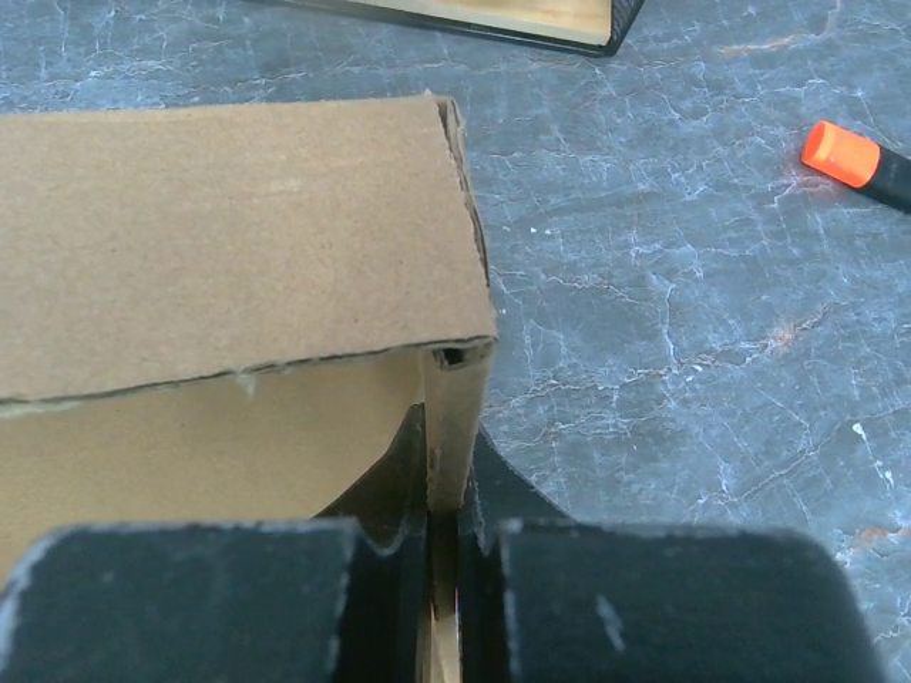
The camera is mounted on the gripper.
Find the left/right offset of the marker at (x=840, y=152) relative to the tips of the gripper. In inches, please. 8.1 right
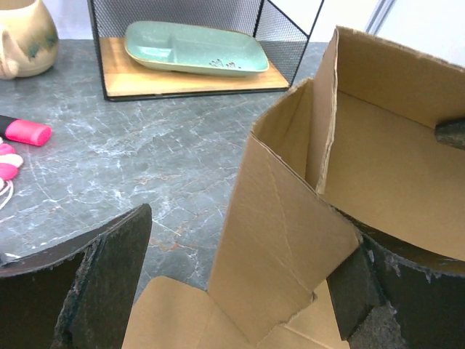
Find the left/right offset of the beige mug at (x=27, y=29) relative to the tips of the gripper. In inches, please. 9.4 left
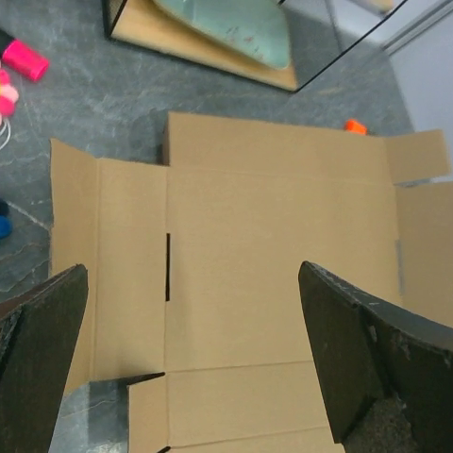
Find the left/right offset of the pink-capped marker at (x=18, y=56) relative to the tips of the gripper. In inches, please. 6.3 left
